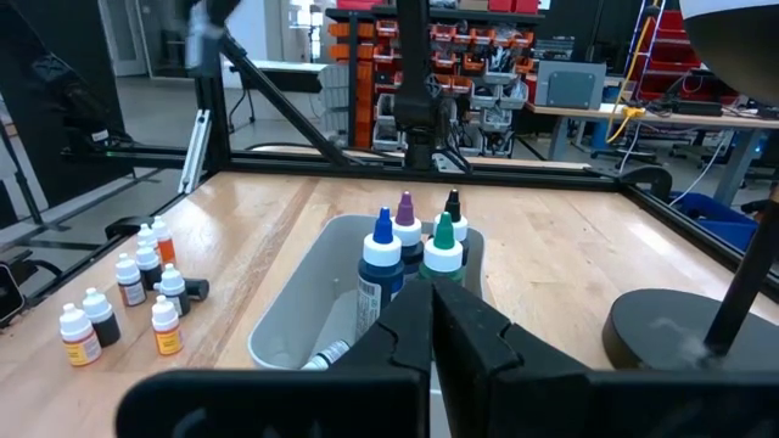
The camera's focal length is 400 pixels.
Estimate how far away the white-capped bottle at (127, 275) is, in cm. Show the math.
Physical size: about 4.8 cm
Opposite edges: (121, 253), (136, 305)
Size in the image = sqrt((136 - 121)^2 + (305 - 253)^2) = 54 px
Distance = focal length * physical size / size in the image = 400 * 4.8 / 54 = 35.6 cm
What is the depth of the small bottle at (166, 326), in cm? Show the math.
Physical size: about 4.6 cm
Opposite edges: (160, 295), (171, 353)
Size in the image = sqrt((171 - 160)^2 + (353 - 295)^2) = 59 px
Distance = focal length * physical size / size in the image = 400 * 4.6 / 59 = 31.2 cm
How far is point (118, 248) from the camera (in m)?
0.45
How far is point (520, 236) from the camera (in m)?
0.53
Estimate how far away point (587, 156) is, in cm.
343.1
